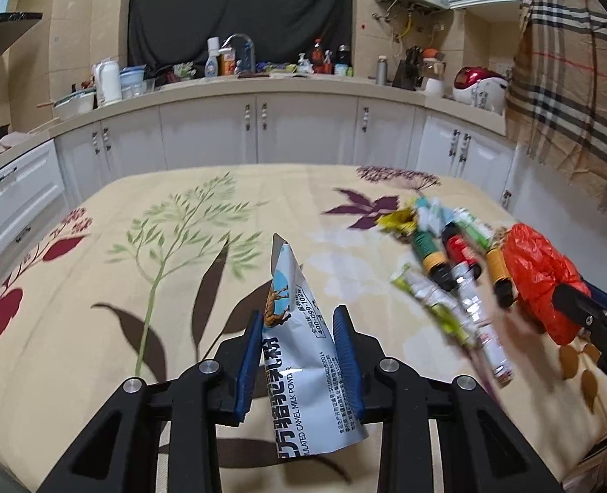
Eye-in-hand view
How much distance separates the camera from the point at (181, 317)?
17.7 centimetres or so.

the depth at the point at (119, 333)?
15.6 centimetres.

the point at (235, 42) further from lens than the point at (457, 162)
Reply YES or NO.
YES.

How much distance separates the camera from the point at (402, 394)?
I'd say 6.0 centimetres.

